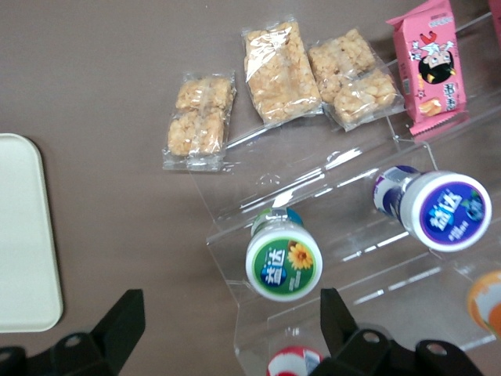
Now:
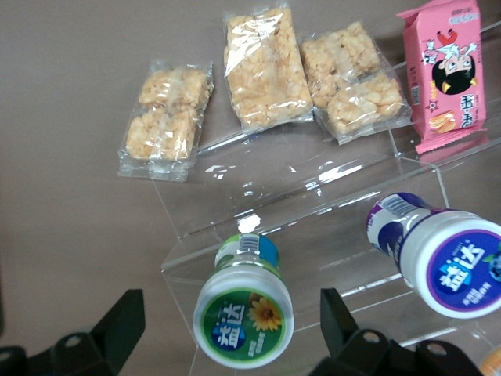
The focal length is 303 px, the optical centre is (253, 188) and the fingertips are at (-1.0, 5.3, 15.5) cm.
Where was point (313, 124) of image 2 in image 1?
[322, 116]
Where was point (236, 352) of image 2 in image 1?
[279, 288]
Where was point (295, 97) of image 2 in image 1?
[307, 95]
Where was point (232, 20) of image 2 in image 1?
[249, 35]
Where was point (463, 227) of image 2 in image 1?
[445, 180]
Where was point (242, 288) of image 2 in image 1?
[281, 237]
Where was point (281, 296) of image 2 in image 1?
[311, 242]
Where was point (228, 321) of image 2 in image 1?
[273, 263]
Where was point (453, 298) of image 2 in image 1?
[441, 235]
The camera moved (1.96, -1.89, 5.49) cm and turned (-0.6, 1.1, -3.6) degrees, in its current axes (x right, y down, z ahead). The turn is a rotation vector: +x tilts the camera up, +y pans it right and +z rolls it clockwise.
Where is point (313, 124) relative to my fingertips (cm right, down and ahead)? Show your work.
Match in image 1: (322, 116)
Lens distortion: small
With the camera's turn undone = (322, 116) rotated by (0.6, -1.1, 3.6) degrees = (321, 117)
Shift in x = 321 - 313 = 8 px, too small to triangulate
Depth by eye ≈ 30.9 cm
Right of the camera = (x - centre x) × depth / focal length = (313 - 253) × 30.9 / 303 = 6.1 cm
Down from the camera = (y - centre y) × depth / focal length = (124 - 188) × 30.9 / 303 = -6.5 cm
From the fingertips = (right, down, depth) - fingertips = (6.1, -6.5, 30.9) - (-1.0, 5.3, 15.5) = (7.1, -11.8, 15.4) cm
Between the fingers? no
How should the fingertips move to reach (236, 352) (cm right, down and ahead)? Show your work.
Match in image 1: (279, 288)
Lens distortion: small
With the camera's turn undone = (279, 288) rotated by (0.6, -1.1, 3.6) degrees = (267, 286)
Shift in y = 286 - 352 = -66 px
Pixels from centre = 286 - 188 = 98 px
Depth = (focal length × move down - pixels from centre × move ahead) / shift = (303 × (-1.89) - 98 × 5.49) / (-66) = (-572.67 - 538.02) / (-66) = -1110.69 / (-66) = 16.8 cm
Right of the camera = (x - centre x) × depth / focal length = (236 - 253) × 16.8 / 303 = -0.9 cm
Down from the camera = (y - centre y) × depth / focal length = (352 - 188) × 16.8 / 303 = 9.1 cm
From the fingertips = (right, down, depth) - fingertips = (-0.9, 9.1, 16.8) - (-1.0, 5.3, 15.5) = (0.1, 3.8, 1.3) cm
Between the fingers? no
